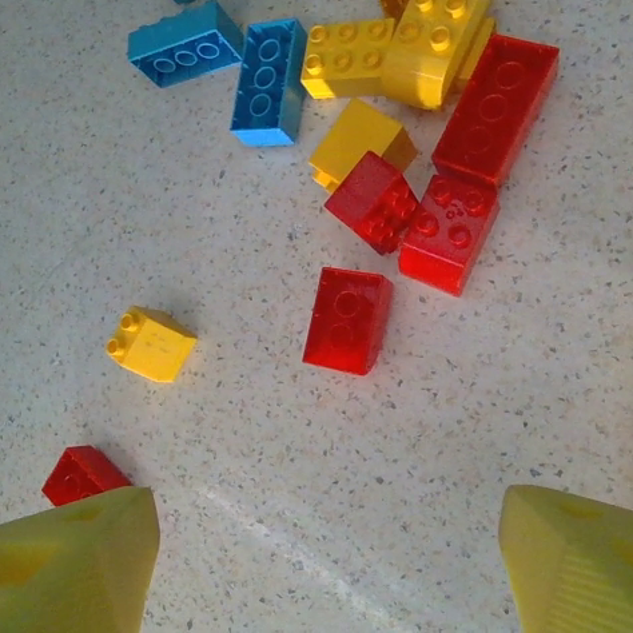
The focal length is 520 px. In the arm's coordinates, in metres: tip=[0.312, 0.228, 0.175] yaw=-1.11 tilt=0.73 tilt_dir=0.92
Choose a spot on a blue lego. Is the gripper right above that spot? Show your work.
Blue lego: pixel (271, 92)
Spot straight below the gripper: (456, 449)
Gap right in the image ≈ -0.085 m
Gap up in the image ≈ 0.189 m
Image right, in the arm's axes = (cos(yaw), sin(yaw)) = (cos(-1.11), sin(-1.11)) = (0.445, -0.896)
Image up, in the arm's axes = (-sin(yaw), cos(yaw)) = (0.896, 0.445)
Move = gap right * image right + gap up * image up = -0.085 * (0.445, -0.896) + 0.189 * (0.896, 0.445) = (0.132, 0.160) m
New position = tip + move = (0.312, 0.228) + (0.132, 0.160) = (0.444, 0.388) m
Length of the move = sqrt(0.132^2 + 0.160^2) = 0.207 m
Lined up (within 0.02 m)? 0.207 >= 0.02, so no
